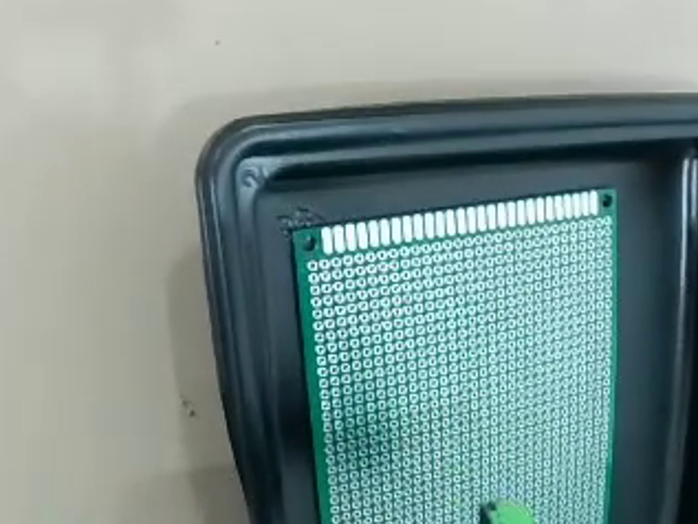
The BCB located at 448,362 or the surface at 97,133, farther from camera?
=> Looks like the BCB located at 448,362.
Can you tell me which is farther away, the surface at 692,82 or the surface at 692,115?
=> That would be the surface at 692,82.
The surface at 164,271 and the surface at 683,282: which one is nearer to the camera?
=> The surface at 164,271 is the nearer one.
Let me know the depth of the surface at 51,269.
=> Approximately 5.4 inches.
